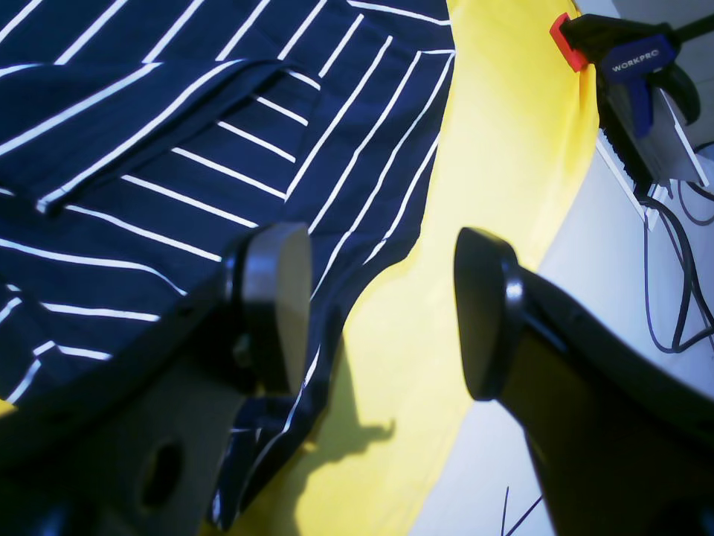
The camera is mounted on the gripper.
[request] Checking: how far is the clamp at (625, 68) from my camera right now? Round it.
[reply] Roughly 39 cm.
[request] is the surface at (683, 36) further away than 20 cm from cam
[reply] Yep.
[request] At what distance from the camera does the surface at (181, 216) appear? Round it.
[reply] That's 24 cm.
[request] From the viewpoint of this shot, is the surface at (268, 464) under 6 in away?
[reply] Nope.
